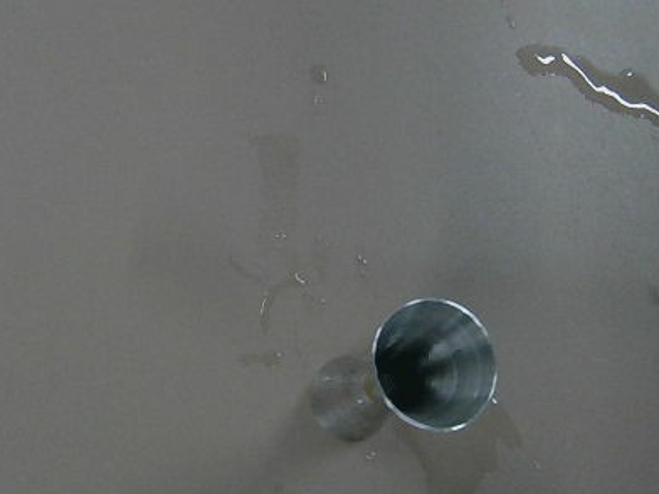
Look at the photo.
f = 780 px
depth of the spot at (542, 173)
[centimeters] The spot at (542, 173) sits about 45.6 centimeters away.
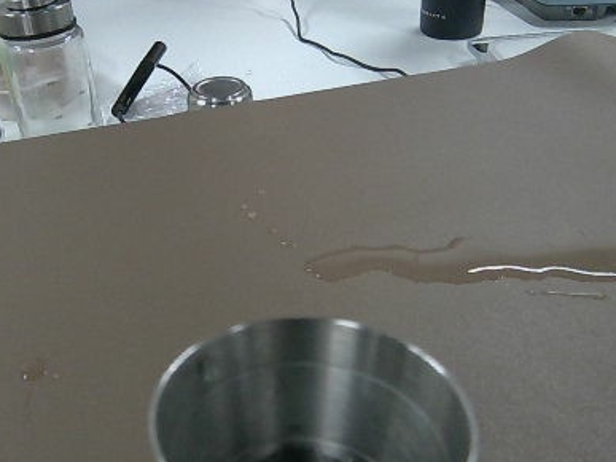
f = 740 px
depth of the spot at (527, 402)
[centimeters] The spot at (527, 402) sits about 26.9 centimeters away.
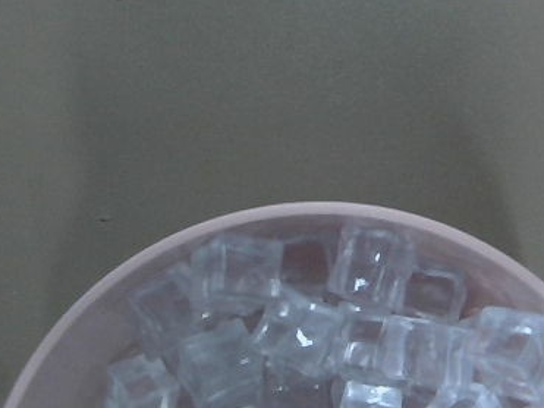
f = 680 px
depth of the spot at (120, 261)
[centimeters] The spot at (120, 261) sits about 30.2 centimeters away.
